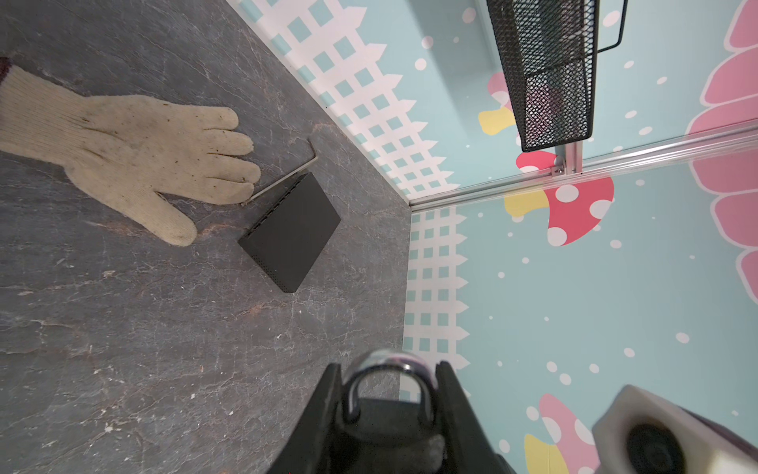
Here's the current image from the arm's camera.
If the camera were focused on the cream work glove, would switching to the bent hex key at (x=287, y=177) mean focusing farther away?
yes

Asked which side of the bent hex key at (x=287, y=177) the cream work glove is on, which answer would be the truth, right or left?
left

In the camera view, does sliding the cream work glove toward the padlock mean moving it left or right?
right

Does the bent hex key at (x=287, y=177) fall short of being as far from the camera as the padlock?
no

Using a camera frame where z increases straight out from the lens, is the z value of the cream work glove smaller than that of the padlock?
no

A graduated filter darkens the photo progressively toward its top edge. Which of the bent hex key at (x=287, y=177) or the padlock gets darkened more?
the bent hex key

